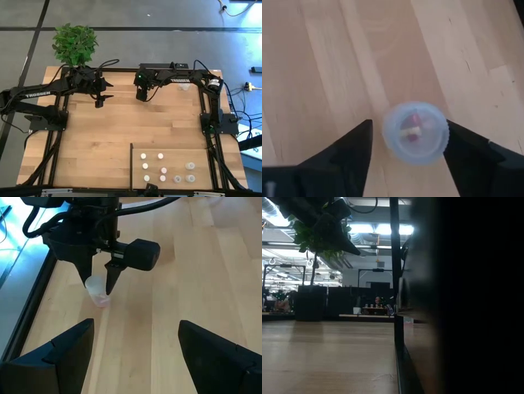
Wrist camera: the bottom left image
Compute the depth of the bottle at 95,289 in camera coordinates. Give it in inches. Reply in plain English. About 13.1 in.
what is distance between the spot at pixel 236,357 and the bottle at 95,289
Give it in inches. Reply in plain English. Somewhere around 11.3 in.
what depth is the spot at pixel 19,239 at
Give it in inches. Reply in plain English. Its depth is about 86.7 in.
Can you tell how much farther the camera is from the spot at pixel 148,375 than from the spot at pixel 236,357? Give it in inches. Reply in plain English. 8.6 in, approximately.
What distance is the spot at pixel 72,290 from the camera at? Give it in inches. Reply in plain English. Estimated at 15.8 in.
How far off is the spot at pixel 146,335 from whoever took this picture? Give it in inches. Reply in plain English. 12.6 in.
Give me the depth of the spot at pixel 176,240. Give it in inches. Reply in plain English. The camera is 17.3 in from the spot at pixel 176,240.
